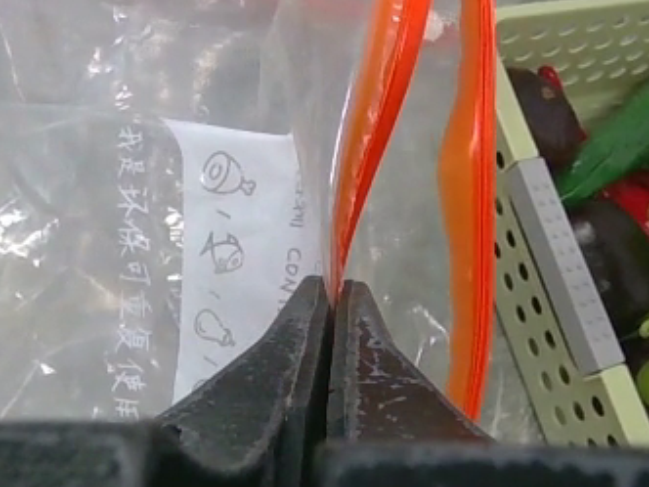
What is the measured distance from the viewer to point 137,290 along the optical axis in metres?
0.309

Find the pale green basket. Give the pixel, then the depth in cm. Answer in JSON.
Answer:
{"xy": [606, 38], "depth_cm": 33.9}

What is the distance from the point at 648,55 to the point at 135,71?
249 mm

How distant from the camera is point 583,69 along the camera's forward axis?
1.183 feet

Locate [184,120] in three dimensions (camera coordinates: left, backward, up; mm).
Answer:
(61, -338, 54)

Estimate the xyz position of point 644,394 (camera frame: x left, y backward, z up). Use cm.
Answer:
(-12.1, -28.4, -5.7)

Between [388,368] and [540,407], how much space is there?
0.244 metres

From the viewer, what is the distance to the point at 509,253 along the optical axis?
31.7 cm

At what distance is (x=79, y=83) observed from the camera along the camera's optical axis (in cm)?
33.3

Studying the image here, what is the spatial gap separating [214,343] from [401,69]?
0.187m

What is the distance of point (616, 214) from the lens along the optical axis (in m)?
0.310

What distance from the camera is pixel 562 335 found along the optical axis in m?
0.288

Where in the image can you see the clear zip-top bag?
(20, 126)

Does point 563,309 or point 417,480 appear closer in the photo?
point 417,480

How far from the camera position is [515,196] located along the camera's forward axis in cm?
28.1

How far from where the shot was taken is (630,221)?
0.311 m

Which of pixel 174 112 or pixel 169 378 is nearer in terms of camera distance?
pixel 169 378

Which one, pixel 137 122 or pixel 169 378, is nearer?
pixel 169 378

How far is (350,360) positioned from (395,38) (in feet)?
0.233
